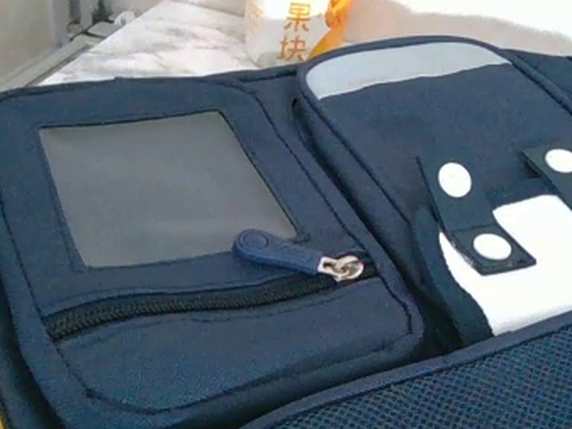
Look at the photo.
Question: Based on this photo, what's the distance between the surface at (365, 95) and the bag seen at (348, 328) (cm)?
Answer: 14.1 cm

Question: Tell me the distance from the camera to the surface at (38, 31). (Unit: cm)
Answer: 48.4 cm

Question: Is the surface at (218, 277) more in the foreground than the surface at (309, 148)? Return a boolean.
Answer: true

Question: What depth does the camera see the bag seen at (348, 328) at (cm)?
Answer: 19.7 cm

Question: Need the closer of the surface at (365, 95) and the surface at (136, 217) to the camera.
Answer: the surface at (136, 217)

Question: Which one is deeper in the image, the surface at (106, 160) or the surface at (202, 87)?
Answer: the surface at (202, 87)

